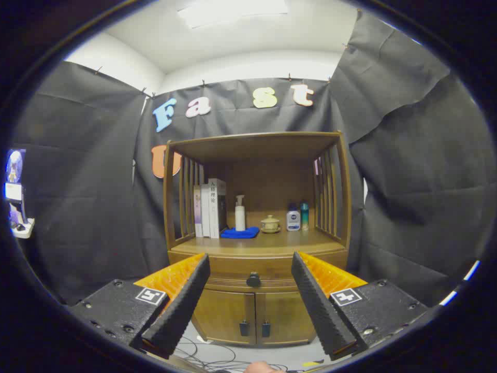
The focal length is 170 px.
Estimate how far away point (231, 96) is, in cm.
130.5
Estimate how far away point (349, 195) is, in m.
0.41
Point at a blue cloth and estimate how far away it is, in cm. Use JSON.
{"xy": [230, 233], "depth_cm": 64.0}
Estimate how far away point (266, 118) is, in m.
1.24
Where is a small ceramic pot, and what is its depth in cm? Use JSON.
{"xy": [269, 223], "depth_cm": 69.5}
